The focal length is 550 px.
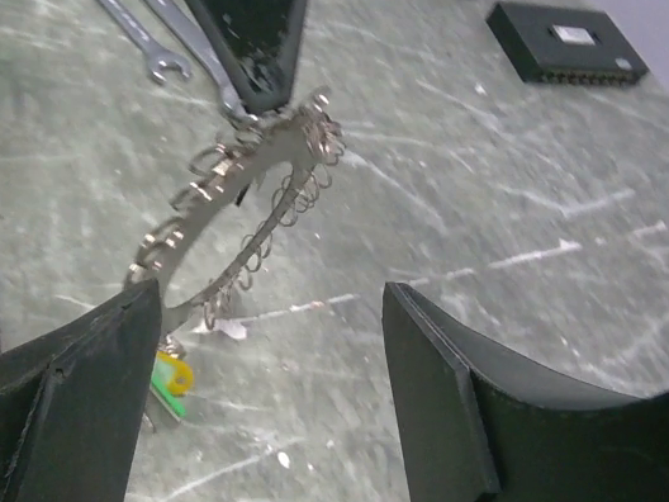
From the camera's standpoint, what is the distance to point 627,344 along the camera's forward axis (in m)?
0.43

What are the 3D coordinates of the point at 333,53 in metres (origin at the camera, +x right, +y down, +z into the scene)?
(-0.001, -0.182, 0.500)

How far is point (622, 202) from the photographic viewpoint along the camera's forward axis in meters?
0.52

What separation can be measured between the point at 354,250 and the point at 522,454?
33.1 cm

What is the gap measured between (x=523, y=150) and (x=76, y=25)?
0.40 metres

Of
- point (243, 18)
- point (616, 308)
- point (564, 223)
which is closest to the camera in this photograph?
point (243, 18)

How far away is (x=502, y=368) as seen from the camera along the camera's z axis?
0.289ft

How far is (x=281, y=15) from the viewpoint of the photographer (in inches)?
6.58

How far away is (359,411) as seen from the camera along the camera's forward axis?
1.098 ft

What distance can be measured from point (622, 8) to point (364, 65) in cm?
39.9

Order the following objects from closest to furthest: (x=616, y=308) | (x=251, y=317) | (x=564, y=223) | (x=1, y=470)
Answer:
1. (x=1, y=470)
2. (x=251, y=317)
3. (x=616, y=308)
4. (x=564, y=223)

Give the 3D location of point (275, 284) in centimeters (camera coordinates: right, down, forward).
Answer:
(-3.9, 2.2, 35.9)

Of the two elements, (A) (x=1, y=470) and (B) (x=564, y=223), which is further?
(B) (x=564, y=223)

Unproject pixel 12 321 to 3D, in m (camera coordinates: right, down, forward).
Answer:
(-0.179, 0.039, 0.293)

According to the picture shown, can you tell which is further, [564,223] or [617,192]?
[617,192]

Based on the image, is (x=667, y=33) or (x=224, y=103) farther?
(x=667, y=33)

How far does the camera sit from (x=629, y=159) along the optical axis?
559 mm

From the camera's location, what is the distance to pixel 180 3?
1.542 ft

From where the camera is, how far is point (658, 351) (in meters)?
0.44

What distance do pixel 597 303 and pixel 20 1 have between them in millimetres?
515

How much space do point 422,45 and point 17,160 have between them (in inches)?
15.41

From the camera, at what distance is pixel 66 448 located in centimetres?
8.6

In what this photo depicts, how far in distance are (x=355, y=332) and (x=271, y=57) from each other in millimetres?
224
